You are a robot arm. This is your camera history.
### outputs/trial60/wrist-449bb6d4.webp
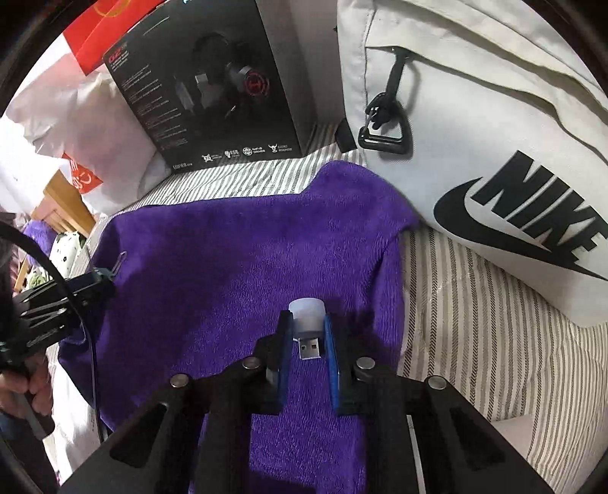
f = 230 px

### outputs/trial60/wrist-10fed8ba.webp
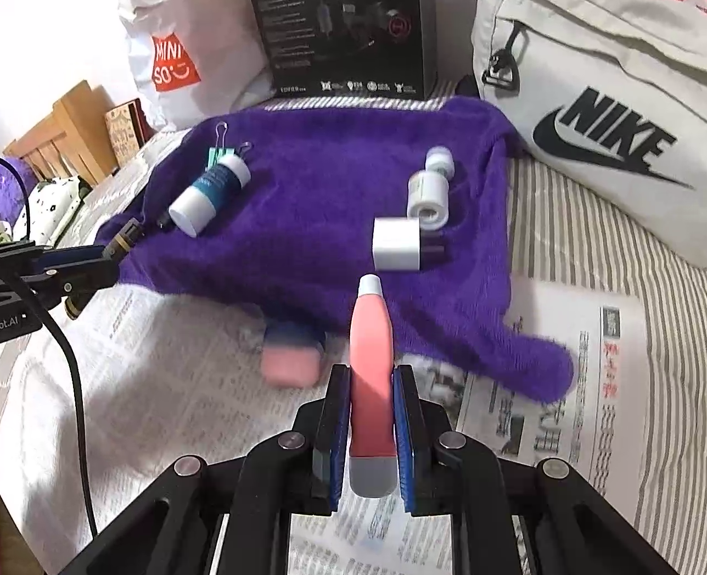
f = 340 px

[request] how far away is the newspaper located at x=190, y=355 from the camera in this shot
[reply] 21.1cm
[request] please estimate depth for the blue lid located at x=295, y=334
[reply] 18.6cm
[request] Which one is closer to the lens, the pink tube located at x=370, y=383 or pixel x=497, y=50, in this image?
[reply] the pink tube located at x=370, y=383
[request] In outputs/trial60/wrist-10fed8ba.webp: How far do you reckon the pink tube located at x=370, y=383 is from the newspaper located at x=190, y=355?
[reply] 15.4cm
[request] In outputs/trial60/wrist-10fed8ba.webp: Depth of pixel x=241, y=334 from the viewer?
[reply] 21.5cm
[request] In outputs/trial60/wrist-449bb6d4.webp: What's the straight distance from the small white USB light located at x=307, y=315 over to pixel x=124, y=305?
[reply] 20.8cm
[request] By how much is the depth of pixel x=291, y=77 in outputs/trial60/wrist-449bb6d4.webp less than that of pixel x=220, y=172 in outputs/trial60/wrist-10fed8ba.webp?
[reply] 8.0cm
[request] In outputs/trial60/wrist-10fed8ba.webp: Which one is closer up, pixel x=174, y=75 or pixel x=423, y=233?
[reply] pixel x=423, y=233
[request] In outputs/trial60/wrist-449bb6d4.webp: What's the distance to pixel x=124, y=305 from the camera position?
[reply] 18.7cm
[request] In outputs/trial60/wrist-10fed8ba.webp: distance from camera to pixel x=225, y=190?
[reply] 26.8cm
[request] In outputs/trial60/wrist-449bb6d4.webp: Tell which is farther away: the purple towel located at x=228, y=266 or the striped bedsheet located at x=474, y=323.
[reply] the purple towel
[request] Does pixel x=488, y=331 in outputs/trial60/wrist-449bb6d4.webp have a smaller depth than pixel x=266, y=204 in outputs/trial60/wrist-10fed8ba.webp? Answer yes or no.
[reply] yes
